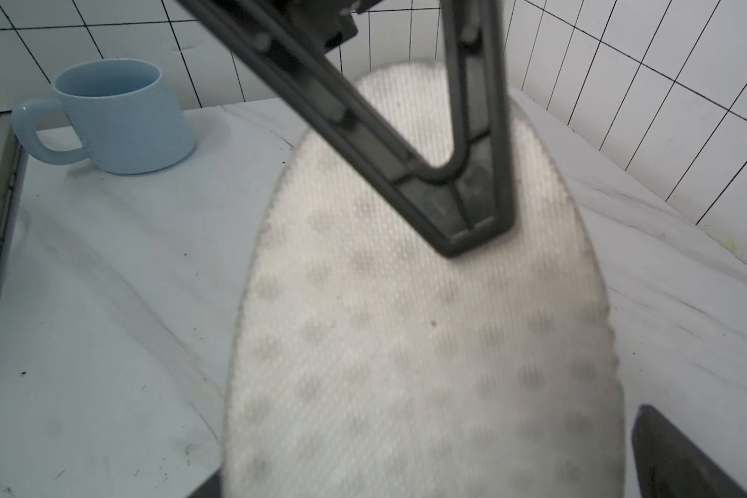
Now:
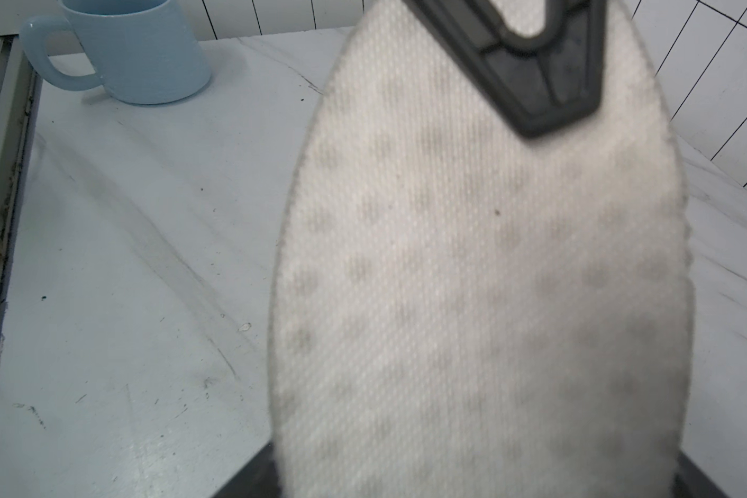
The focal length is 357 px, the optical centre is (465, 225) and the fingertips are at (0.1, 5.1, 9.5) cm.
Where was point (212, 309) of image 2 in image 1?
[194, 374]
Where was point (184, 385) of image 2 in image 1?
[165, 453]
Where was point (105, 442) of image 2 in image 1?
out of view
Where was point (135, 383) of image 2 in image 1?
[114, 455]
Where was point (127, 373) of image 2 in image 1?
[107, 446]
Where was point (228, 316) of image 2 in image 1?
[210, 380]
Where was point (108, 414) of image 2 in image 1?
[86, 490]
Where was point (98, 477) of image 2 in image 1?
out of view
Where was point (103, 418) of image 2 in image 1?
[80, 495]
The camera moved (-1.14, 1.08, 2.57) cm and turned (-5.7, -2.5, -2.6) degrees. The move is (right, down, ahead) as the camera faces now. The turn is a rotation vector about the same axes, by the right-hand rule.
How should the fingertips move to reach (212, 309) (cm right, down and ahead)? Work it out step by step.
Same point in image 1: (194, 374)
Lens distortion: small, but non-square pixels can throw off triangulation
Depth by eye ≈ 26.5 cm
Right of the camera ≈ -18.8 cm
Down from the camera ≈ 5.8 cm
Offset = (right, down, depth) - fingertips = (-18.8, 5.8, 26.5) - (0.1, 5.1, 9.5) = (-18.9, 0.7, 17.0) cm
Between the fingers? no
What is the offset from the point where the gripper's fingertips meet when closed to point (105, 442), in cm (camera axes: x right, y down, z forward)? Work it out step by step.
Same point in image 1: out of view, so can't triangulate
Depth by eye ≈ 20.9 cm
Right of the camera ≈ -21.2 cm
Down from the camera ≈ 11.9 cm
Offset = (right, down, depth) - fingertips = (-21.2, 11.9, 20.9) - (0.1, 5.1, 9.5) = (-21.3, 6.8, 11.4) cm
Between the fingers? no
